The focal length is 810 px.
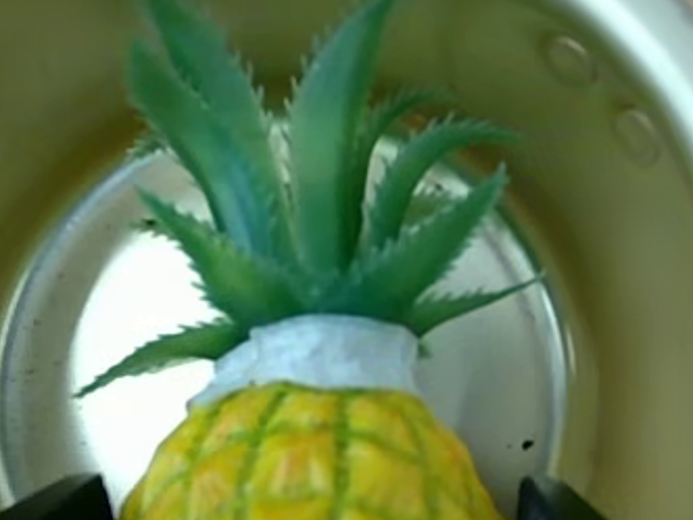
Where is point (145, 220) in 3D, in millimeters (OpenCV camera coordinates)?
(-42, -8, 176)

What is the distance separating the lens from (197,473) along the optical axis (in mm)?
101

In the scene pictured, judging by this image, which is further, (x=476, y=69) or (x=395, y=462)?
(x=476, y=69)

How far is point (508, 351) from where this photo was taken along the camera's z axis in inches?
6.69

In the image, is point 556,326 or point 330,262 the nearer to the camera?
point 330,262

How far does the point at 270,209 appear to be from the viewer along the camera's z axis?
0.11m

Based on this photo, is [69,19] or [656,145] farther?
[69,19]

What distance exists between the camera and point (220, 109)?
115mm

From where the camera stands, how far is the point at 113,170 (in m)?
0.17

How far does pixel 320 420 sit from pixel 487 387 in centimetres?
7.6

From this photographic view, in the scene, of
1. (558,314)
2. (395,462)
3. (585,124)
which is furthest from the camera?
(558,314)

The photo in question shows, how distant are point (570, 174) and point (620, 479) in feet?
0.19

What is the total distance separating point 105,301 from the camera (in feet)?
0.58

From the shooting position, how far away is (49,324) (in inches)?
6.87

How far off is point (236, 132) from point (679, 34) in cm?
6.1

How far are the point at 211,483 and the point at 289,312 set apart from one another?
0.086ft

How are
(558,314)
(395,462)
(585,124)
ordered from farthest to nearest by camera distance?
(558,314)
(585,124)
(395,462)

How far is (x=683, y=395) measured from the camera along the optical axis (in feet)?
0.40

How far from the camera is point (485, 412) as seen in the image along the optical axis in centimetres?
16.9

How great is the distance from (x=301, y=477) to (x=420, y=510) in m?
0.01

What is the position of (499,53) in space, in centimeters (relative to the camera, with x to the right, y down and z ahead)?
(2.5, -3.4, 13.3)

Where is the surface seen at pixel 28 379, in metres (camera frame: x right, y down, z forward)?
(-0.066, 0.025, 0.173)

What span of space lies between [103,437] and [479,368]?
8.0cm
